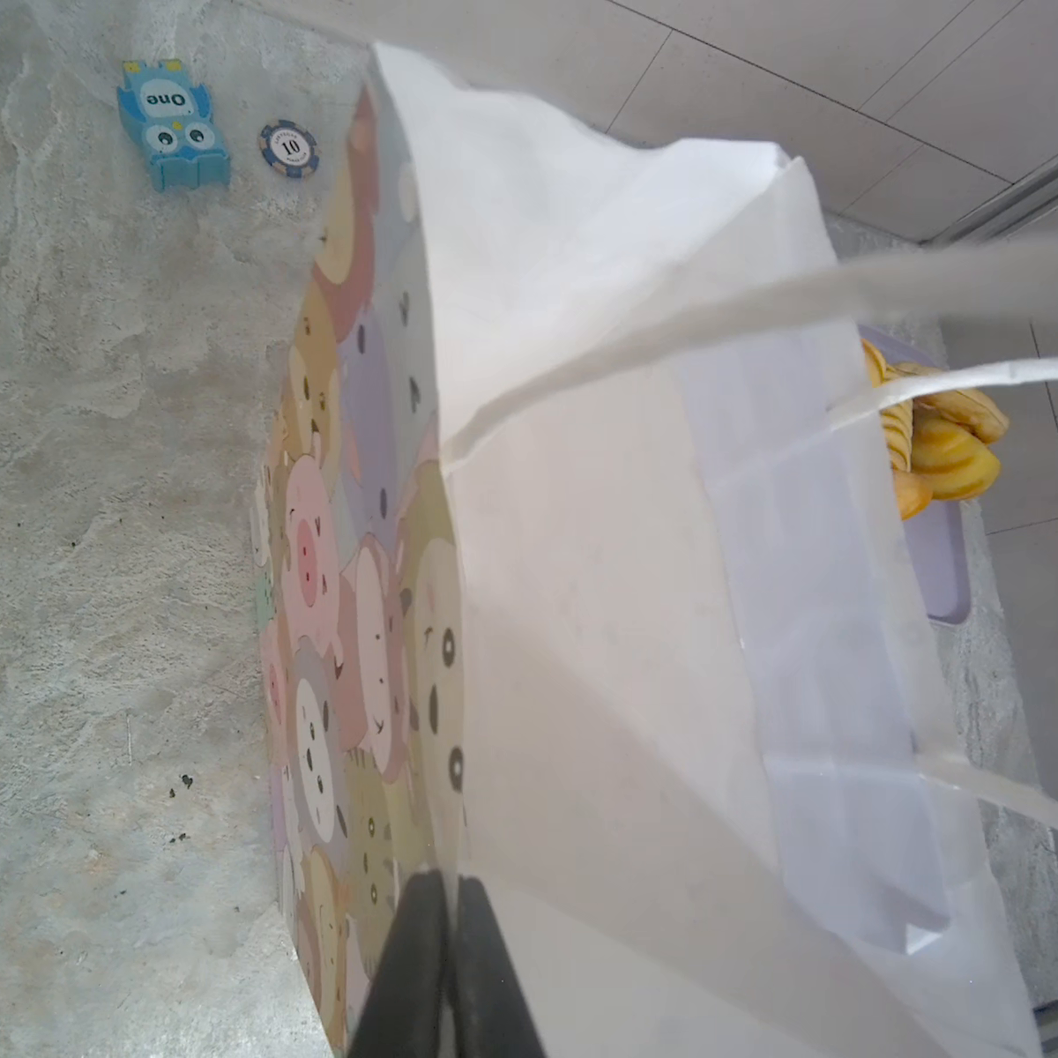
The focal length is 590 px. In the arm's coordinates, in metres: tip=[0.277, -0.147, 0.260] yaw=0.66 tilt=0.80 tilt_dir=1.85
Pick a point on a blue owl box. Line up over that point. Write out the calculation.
Blue owl box: pixel (160, 100)
Going straight down, the gripper lands at: (362, 844)
Gap right in the picture ~ -0.091 m
Gap up in the picture ~ 0.368 m
Picture right, in the arm's axes = (cos(yaw), sin(yaw)) = (cos(0.66), sin(0.66)) = (0.790, 0.613)
Picture up, in the arm's axes = (-sin(yaw), cos(yaw)) = (-0.613, 0.790)
Move = gap right * picture right + gap up * picture up = -0.091 * (0.790, 0.613) + 0.368 * (-0.613, 0.790) = (-0.297, 0.235) m
New position = tip + move = (0.277, -0.147) + (-0.297, 0.235) = (-0.020, 0.088) m
Length of the move = sqrt((-0.297)**2 + 0.235**2) = 0.379 m
Already lined up (within 0.02 m)? 0.379 >= 0.02, so no
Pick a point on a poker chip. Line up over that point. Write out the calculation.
Poker chip: pixel (289, 145)
Going straight down, the gripper lands at: (362, 844)
Gap right in the picture ~ -0.014 m
Gap up in the picture ~ 0.379 m
Picture right, in the arm's axes = (cos(yaw), sin(yaw)) = (cos(0.66), sin(0.66)) = (0.790, 0.613)
Picture up, in the arm's axes = (-sin(yaw), cos(yaw)) = (-0.613, 0.790)
Move = gap right * picture right + gap up * picture up = -0.014 * (0.790, 0.613) + 0.379 * (-0.613, 0.790) = (-0.243, 0.291) m
New position = tip + move = (0.277, -0.147) + (-0.243, 0.291) = (0.034, 0.144) m
Length of the move = sqrt((-0.243)**2 + 0.291**2) = 0.379 m
Already lined up (within 0.02 m)? 0.379 >= 0.02, so no
